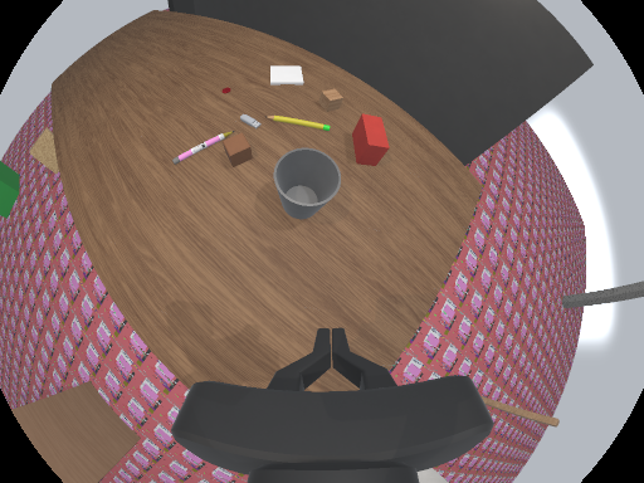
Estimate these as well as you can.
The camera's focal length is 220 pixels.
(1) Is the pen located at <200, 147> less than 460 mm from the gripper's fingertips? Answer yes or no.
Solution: Yes
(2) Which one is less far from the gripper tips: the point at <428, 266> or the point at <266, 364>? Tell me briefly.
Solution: The answer is the point at <266, 364>.
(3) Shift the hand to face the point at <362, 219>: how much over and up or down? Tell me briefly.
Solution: 54 mm right and 11 mm up in the gripper's frame.
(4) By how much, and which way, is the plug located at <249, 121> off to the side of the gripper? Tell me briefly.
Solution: It comes to 138 mm left.
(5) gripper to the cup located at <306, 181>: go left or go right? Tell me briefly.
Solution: Hmm, left.
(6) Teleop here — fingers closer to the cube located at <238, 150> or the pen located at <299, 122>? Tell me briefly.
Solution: Nearer: the cube
